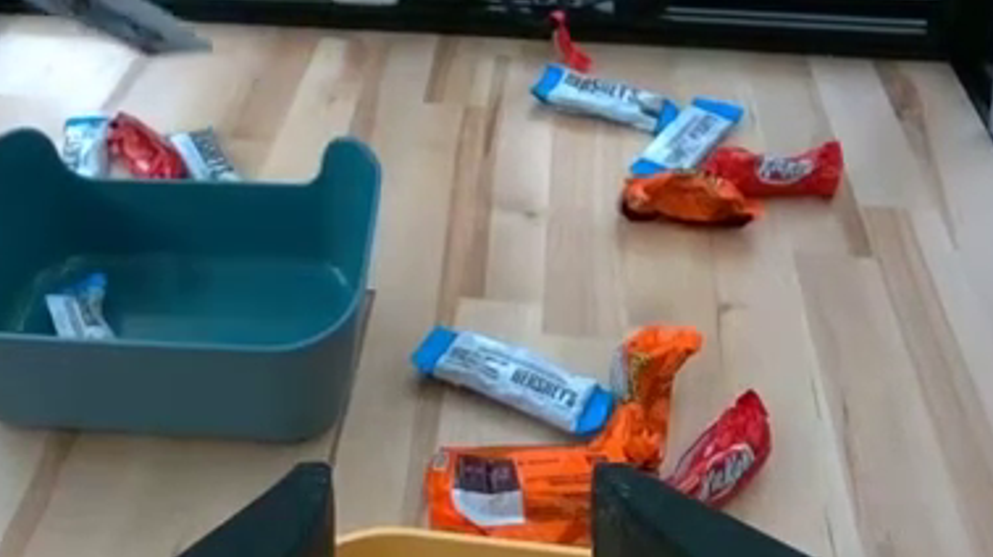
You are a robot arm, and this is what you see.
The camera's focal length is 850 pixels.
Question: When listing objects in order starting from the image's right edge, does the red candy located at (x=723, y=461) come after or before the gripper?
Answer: Before.

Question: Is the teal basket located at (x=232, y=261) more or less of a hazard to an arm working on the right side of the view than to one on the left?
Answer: Less.

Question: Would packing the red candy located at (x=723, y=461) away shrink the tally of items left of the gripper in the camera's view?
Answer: No.

